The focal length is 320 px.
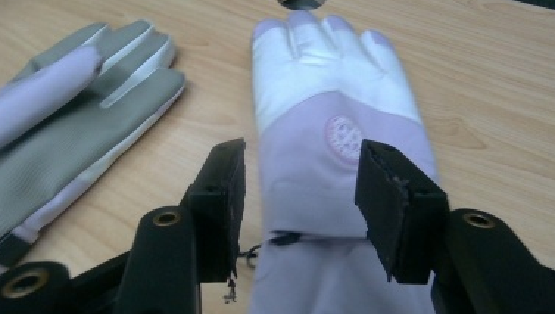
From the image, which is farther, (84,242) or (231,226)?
(84,242)

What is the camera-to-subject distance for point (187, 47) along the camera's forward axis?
0.905ft

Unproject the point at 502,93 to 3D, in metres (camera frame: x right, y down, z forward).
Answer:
(0.173, -0.049, 0.247)

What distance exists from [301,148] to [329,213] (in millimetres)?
41

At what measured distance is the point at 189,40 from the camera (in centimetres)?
28.1

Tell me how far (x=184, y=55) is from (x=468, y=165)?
0.233 m

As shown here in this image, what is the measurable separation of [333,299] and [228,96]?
0.163m

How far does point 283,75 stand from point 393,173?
141 millimetres

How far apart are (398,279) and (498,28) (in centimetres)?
30.7

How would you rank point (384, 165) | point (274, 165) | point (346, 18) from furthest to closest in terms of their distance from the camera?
point (346, 18) → point (274, 165) → point (384, 165)

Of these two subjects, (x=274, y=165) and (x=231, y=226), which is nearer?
(x=231, y=226)

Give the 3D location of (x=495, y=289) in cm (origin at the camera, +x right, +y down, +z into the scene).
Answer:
(3.4, 2.1, 5.1)

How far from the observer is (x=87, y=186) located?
197 mm

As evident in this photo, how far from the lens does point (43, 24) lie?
29.5cm

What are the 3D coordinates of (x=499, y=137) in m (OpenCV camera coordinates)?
(0.155, -0.013, 0.225)

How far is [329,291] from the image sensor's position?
0.142m

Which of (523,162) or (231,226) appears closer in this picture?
(231,226)

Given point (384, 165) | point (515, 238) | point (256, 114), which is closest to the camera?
point (515, 238)

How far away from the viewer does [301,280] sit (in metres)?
0.145

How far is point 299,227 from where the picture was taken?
149 millimetres

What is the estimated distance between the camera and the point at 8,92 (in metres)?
0.183

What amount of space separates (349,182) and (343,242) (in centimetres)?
3.4

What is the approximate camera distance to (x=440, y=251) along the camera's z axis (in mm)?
71
